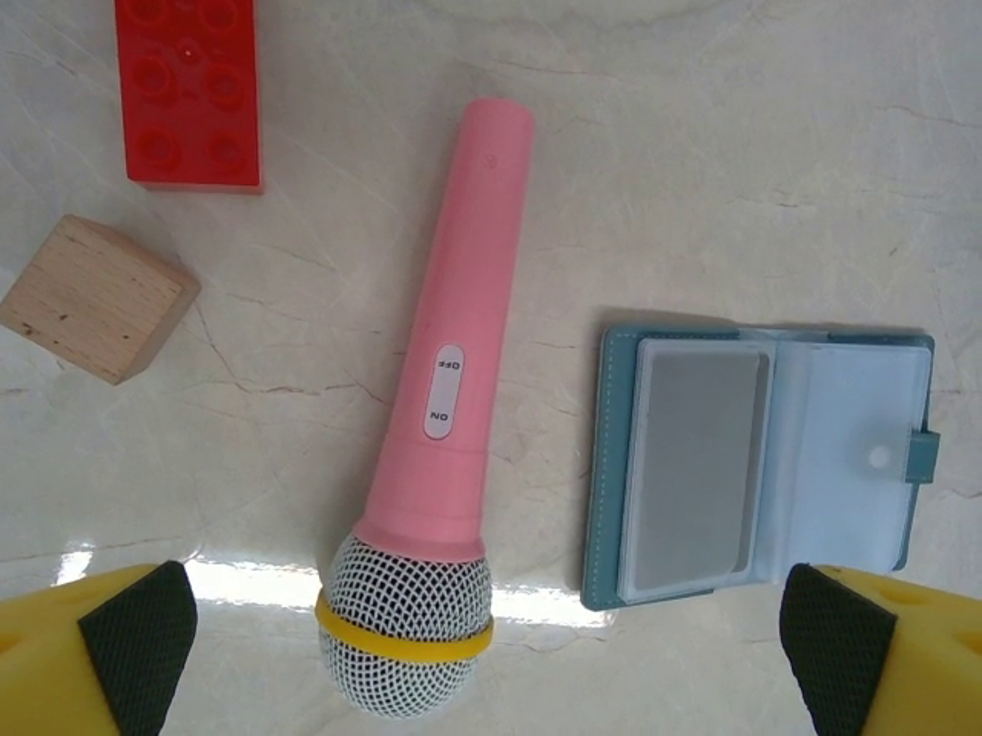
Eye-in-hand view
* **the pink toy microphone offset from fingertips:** left 21 millimetres, down 51 millimetres, forward 45 millimetres
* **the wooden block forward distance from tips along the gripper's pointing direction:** 66 millimetres
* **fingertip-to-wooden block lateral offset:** left 91 millimetres
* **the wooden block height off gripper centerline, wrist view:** up 26 millimetres
